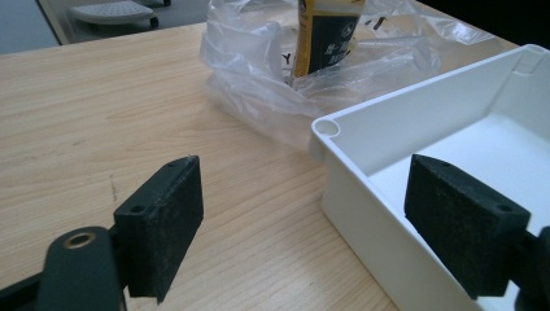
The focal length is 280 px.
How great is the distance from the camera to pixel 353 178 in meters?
0.161

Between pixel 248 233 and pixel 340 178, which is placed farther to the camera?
pixel 248 233

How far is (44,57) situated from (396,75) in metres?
0.418

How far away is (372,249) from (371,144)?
0.089m

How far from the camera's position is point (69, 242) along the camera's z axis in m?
0.060

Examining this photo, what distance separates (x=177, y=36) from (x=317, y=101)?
31.8cm

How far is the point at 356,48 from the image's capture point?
0.727 feet

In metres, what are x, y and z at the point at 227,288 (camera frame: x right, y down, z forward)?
(-0.031, 0.089, 0.186)

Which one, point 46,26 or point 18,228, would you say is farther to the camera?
point 46,26

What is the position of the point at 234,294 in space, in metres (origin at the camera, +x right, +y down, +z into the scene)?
(-0.026, 0.092, 0.183)

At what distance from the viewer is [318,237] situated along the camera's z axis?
0.707 feet

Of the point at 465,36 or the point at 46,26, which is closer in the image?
the point at 465,36

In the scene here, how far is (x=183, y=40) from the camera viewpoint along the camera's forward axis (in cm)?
41.1

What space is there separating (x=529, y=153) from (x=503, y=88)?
0.077 m

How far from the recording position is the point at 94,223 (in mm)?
210

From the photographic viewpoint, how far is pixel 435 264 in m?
0.133

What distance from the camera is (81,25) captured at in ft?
5.440
